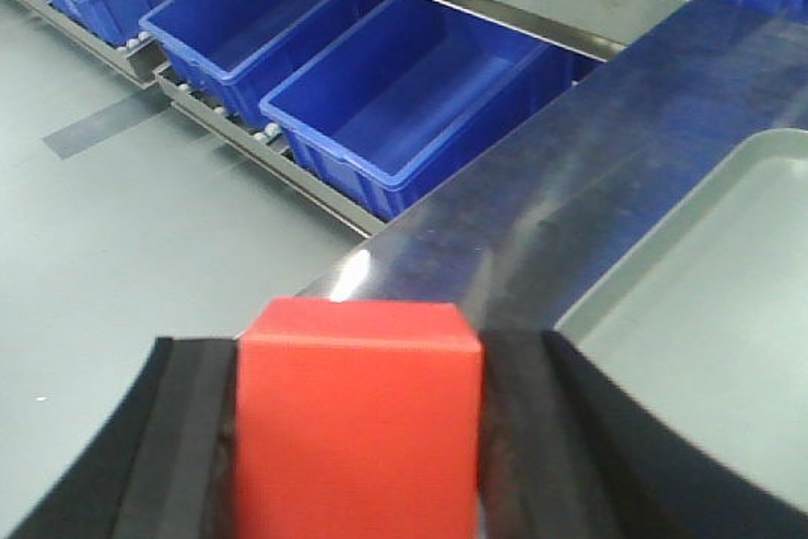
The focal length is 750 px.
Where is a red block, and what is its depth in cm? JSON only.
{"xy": [357, 419], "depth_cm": 9.9}
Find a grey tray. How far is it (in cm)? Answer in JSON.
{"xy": [710, 324], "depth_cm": 35.7}
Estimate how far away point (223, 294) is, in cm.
143.2
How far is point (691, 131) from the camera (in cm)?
46.3
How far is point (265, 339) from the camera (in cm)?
9.8
